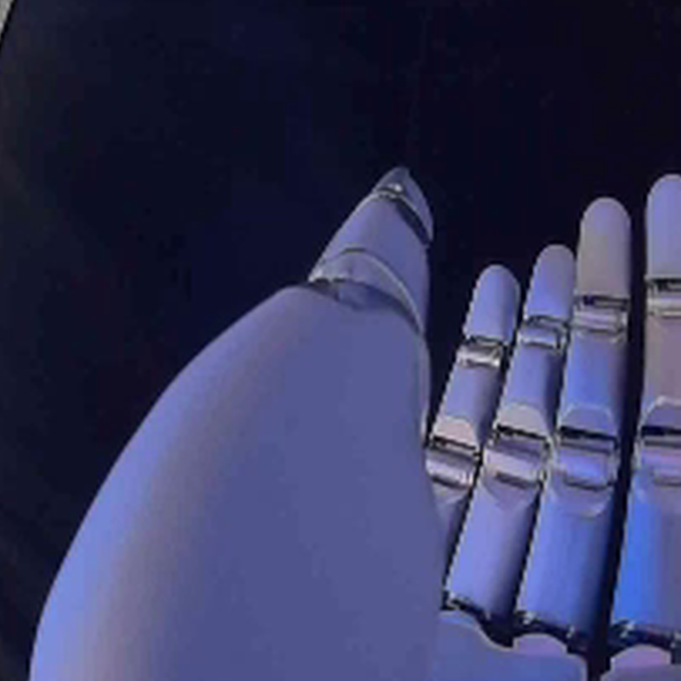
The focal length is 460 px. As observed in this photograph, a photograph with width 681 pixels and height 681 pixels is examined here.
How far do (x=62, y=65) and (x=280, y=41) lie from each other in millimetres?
527

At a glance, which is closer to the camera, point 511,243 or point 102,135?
point 511,243

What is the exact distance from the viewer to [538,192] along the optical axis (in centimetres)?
53.3

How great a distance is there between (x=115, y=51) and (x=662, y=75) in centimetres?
91.9

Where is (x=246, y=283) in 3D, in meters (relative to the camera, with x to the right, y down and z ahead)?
(-0.131, -0.064, 0.630)

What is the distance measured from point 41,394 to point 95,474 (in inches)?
6.92

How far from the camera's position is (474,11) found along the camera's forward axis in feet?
1.881

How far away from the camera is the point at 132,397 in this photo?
0.665 metres

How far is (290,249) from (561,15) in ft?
1.540

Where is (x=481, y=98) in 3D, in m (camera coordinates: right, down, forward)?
(0.188, -0.259, 0.562)

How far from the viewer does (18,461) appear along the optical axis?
728 mm

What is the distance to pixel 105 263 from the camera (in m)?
0.706

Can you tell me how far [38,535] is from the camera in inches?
27.48

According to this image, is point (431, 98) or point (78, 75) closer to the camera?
point (431, 98)

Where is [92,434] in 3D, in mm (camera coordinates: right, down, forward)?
(-408, 123, 682)

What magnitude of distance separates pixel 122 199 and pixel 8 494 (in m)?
0.510

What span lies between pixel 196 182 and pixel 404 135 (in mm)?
319

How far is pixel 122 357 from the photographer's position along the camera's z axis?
0.677 meters

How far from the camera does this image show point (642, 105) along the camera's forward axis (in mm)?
490

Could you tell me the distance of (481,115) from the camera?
56.1cm
